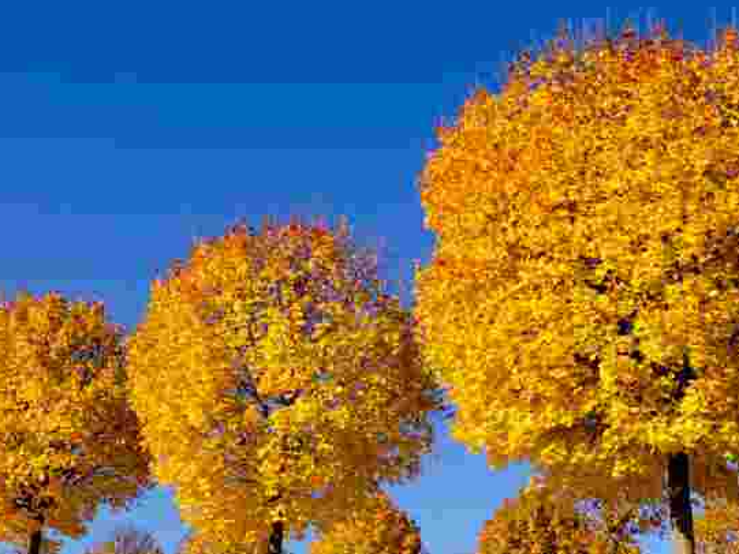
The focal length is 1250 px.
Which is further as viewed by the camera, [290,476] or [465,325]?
[290,476]

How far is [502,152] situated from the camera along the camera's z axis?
35.0 m

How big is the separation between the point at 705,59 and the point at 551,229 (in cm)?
718

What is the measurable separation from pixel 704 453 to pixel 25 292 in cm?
3327

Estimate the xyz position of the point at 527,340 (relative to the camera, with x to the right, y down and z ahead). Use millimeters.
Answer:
(4100, 1639, 32300)

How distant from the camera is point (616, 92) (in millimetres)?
34338

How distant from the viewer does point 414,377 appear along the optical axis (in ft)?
145

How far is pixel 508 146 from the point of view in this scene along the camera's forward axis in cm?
3491

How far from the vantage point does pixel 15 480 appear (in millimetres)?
51274

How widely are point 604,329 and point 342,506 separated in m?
14.8

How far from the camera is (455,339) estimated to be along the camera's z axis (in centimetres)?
3397

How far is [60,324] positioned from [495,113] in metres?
25.7

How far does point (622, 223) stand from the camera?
3153cm

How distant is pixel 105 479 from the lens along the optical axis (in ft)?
172

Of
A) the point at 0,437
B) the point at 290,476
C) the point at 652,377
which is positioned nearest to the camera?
the point at 652,377

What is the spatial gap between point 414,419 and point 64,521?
16.9m

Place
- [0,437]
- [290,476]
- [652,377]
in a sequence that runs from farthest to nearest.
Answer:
[0,437], [290,476], [652,377]

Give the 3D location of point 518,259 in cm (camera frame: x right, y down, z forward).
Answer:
(404, -46, 3379)

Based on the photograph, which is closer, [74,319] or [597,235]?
[597,235]

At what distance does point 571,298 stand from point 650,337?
2.43 meters

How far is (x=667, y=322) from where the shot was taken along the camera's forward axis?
29.8 metres

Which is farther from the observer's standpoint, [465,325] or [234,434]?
[234,434]

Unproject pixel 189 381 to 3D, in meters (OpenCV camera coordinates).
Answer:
(-6.09, 3.52, 42.87)
